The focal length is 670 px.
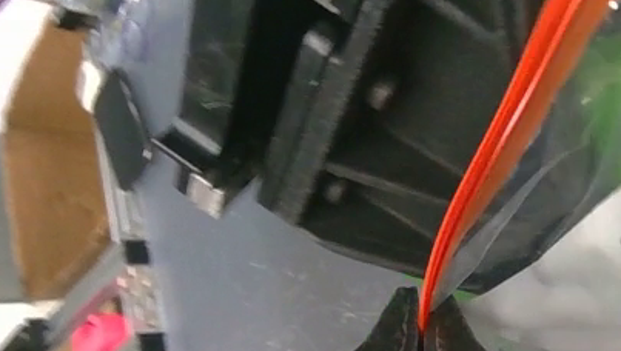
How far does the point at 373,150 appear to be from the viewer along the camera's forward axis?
0.429ft

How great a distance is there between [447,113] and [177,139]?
0.051 metres

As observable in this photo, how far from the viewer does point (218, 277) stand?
0.666 metres

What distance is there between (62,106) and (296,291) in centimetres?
90.5

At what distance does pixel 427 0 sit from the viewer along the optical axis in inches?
4.31

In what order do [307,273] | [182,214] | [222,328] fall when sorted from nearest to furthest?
[307,273]
[222,328]
[182,214]

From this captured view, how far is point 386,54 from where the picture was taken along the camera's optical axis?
119mm

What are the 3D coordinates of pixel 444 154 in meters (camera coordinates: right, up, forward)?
(0.026, 0.004, 0.129)

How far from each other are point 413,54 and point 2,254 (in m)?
1.354

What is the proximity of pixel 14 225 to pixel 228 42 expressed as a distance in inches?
50.70

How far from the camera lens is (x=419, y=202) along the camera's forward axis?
0.139 m

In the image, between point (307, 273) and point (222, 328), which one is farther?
point (222, 328)

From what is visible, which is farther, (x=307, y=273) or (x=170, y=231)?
(x=170, y=231)

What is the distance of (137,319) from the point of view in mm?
778

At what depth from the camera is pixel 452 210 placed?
5.12 inches

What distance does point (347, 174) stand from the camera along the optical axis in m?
0.132

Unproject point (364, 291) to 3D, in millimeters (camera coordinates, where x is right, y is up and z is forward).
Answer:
(41, -87, 498)

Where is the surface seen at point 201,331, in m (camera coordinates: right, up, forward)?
(-0.105, -0.155, 0.683)

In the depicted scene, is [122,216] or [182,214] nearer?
[182,214]

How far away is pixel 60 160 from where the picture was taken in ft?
4.512

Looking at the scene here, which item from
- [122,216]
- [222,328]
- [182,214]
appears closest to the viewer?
[222,328]

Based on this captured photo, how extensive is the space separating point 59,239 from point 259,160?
1.263 meters
